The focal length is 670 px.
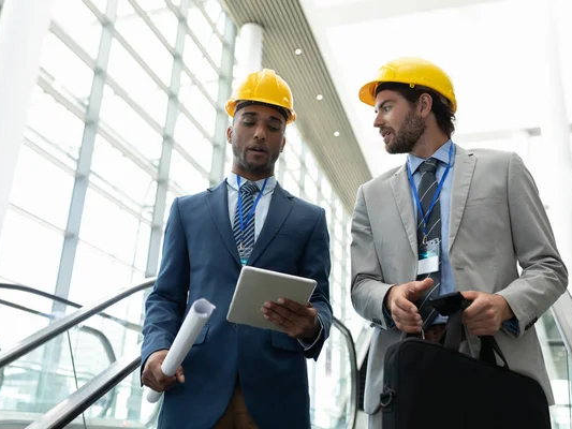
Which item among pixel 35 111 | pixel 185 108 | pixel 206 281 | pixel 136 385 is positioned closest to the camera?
pixel 206 281

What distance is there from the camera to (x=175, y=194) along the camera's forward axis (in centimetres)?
1268

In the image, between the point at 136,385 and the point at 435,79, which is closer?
the point at 435,79

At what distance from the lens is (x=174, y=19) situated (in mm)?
13176

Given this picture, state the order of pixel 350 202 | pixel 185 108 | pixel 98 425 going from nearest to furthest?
pixel 98 425, pixel 185 108, pixel 350 202

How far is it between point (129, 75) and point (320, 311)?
10076 millimetres

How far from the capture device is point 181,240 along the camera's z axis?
2.46m

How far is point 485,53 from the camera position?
55.6 ft

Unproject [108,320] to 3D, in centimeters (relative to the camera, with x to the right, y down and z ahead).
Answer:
(-142, 85, 538)

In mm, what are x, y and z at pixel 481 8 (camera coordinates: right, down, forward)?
(4534, -4796, 15468)

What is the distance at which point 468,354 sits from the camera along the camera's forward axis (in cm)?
199

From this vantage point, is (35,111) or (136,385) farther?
(35,111)

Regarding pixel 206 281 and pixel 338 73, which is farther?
pixel 338 73

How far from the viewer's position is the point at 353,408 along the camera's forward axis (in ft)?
24.9

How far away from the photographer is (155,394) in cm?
208

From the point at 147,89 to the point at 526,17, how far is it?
873 cm

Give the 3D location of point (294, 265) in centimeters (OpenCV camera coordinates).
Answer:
(3, 18, 240)

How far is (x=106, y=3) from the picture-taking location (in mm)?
10917

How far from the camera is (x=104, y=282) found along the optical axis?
1088 centimetres

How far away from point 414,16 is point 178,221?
14.6 m

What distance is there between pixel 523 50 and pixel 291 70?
5.85m

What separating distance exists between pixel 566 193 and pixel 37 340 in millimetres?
10303

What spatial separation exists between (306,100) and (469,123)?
539 cm
